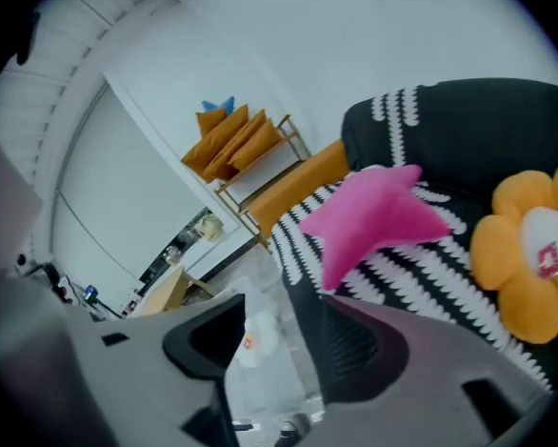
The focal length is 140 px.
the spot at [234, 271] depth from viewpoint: 137.4 cm.
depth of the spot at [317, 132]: 92.8 cm.
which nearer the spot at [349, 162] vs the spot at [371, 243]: The spot at [371, 243].
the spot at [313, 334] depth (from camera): 27.0 cm.
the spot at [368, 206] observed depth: 24.4 cm.
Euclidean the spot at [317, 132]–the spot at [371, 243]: 98.9 cm.
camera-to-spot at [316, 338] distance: 25.7 cm.
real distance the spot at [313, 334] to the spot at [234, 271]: 124.6 cm.
